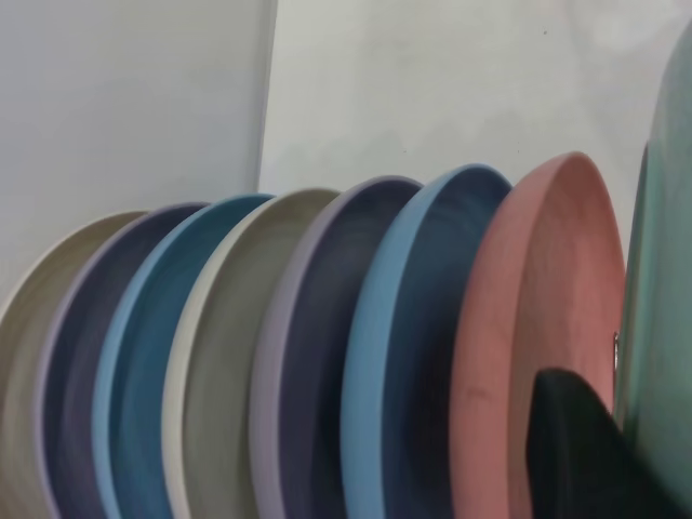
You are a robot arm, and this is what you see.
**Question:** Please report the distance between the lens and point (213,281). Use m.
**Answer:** Point (213,281) sits about 0.254 m away.

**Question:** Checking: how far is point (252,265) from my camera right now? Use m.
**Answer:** It's about 0.273 m away.

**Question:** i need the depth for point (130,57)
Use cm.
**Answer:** Approximately 51.2 cm.

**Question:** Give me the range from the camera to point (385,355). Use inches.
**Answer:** It's about 8.3 in away.

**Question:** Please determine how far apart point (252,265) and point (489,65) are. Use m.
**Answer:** Estimated: 0.248 m.

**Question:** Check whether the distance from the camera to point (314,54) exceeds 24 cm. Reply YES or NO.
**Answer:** YES.

